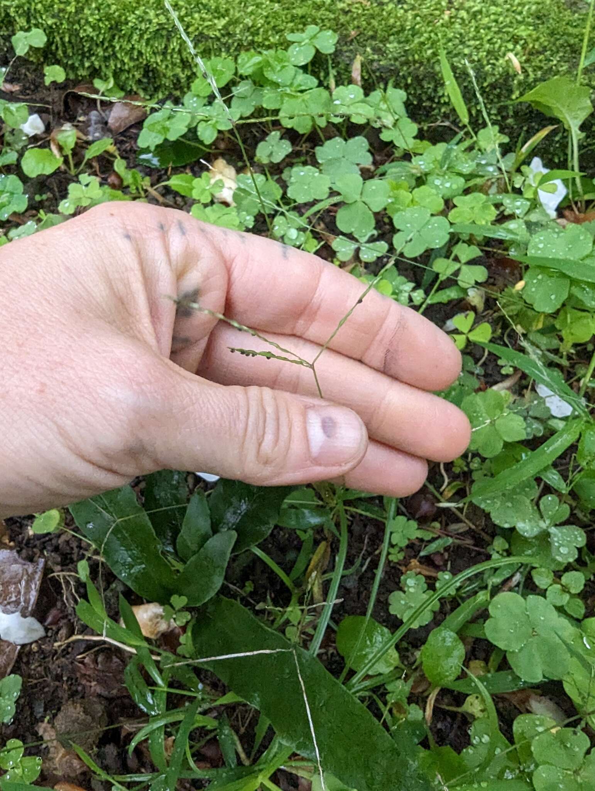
The true length of the clover leaf at pixel column 529, row 636, not its pixel size, is 0.029 m.
Seen from the camera, the clover leaf at pixel column 529, row 636 lies at a depth of 0.232 m.
Width-wise, the broad green leaf at pixel column 126, row 542 comes in at 0.017 m.
The depth of the broad green leaf at pixel column 126, row 542 is 0.243 m.
